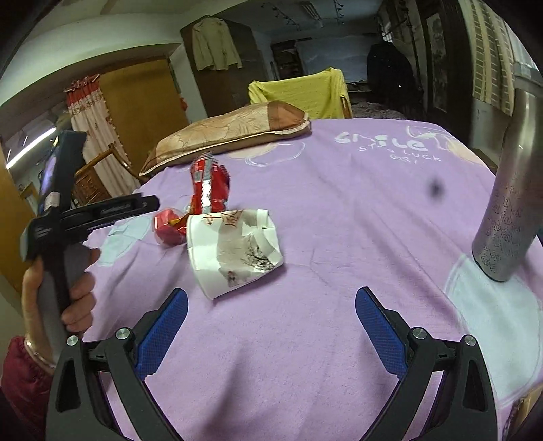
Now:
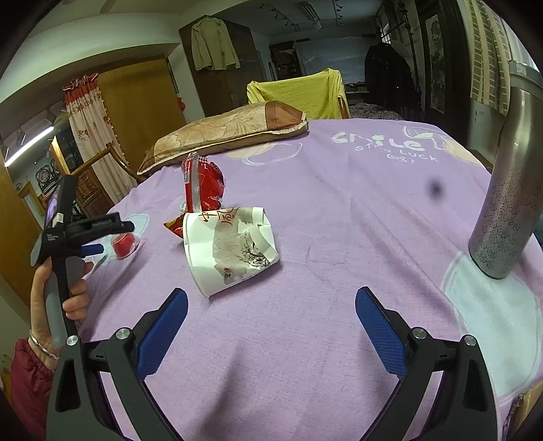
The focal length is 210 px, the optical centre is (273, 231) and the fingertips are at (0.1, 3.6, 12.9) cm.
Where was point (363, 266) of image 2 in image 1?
[366, 268]
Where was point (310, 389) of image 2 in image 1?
[314, 392]
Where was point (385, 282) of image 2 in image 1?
[388, 284]
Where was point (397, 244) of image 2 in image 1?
[400, 246]
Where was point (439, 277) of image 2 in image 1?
[443, 280]
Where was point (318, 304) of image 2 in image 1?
[321, 306]
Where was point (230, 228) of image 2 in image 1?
[235, 230]
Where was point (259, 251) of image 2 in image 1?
[263, 254]
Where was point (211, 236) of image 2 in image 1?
[215, 239]
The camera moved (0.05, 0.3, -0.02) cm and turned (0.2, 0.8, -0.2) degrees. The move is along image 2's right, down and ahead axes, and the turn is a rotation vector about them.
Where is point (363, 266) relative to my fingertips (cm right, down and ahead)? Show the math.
Same point in image 1: (366, 268)
Lens distortion: small
Without the rotation = (366, 268) rotated by (-0.2, -0.8, 0.2) degrees = (362, 269)
Shift in y = 269 − 266 = 3 px, too small to triangulate
Depth ≈ 18.3 cm
Right of the camera ≈ 8.5 cm
Down from the camera ≈ 3.3 cm
Offset = (right, down, depth) − fingertips = (8.5, 3.3, 18.3) − (0.1, 3.6, 12.9) = (8.4, -0.3, 5.4) cm
Between the fingers? no
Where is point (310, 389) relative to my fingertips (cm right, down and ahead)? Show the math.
Same point in image 1: (314, 392)
Lens distortion: too large to triangulate
Depth ≈ 11.3 cm
Right of the camera ≈ 2.6 cm
Down from the camera ≈ 10.9 cm
Offset = (right, down, depth) − fingertips = (2.6, 10.9, 11.3) − (0.1, 3.6, 12.9) = (2.5, 7.3, -1.6) cm
Between the fingers? no
